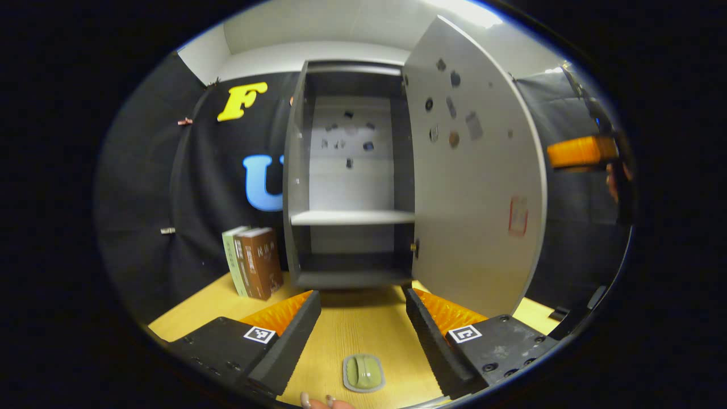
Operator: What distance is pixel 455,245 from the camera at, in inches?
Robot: approximately 11.7in
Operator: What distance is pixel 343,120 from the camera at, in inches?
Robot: approximately 28.6in
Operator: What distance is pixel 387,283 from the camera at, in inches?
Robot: approximately 17.9in
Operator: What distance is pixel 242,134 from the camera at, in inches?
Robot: approximately 29.7in
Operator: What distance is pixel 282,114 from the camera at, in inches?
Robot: approximately 31.9in
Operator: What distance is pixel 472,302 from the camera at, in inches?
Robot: approximately 8.7in
